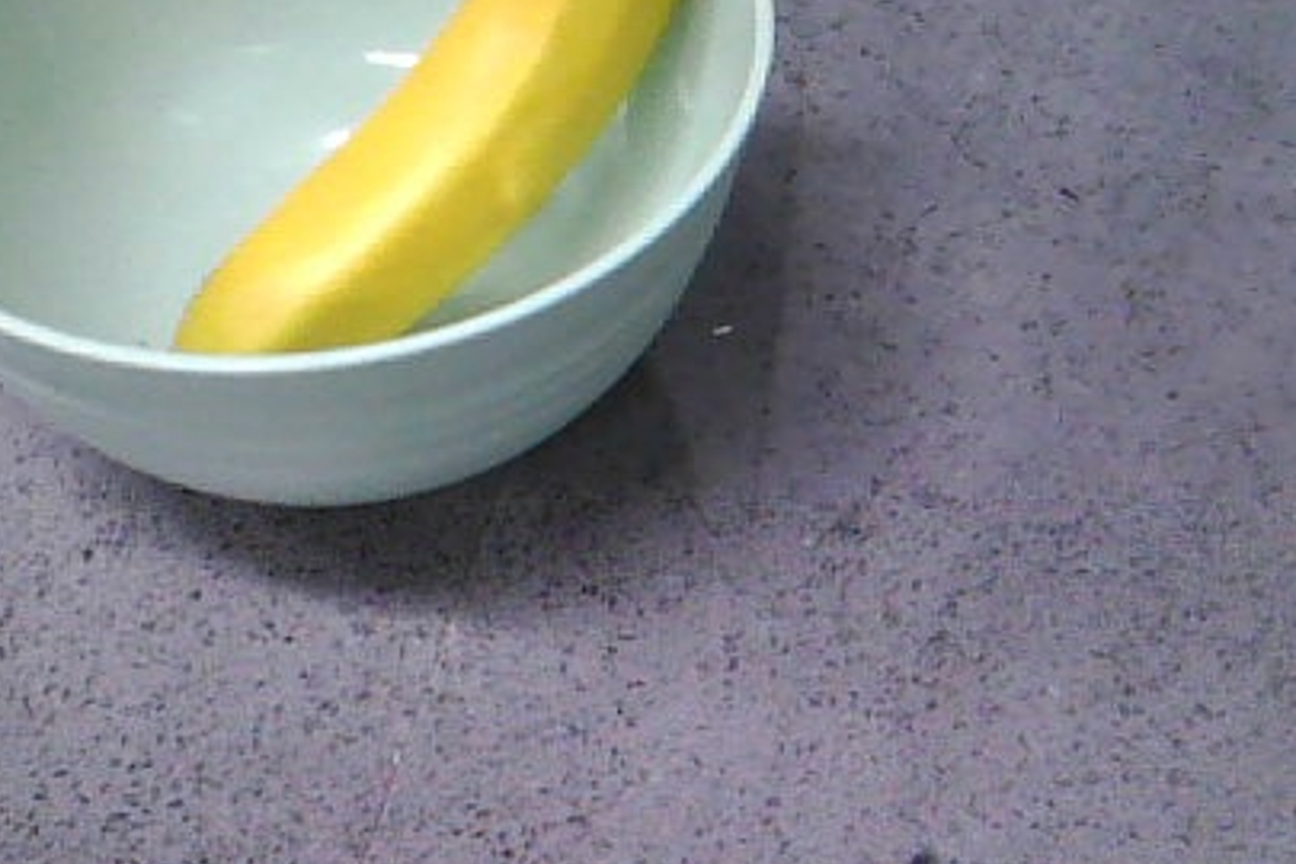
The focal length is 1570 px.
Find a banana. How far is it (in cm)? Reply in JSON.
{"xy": [523, 78], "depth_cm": 33.9}
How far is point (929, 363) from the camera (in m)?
0.40
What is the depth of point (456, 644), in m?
0.35
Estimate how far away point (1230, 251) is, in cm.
41.3
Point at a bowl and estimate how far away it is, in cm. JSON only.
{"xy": [81, 84], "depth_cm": 39.0}
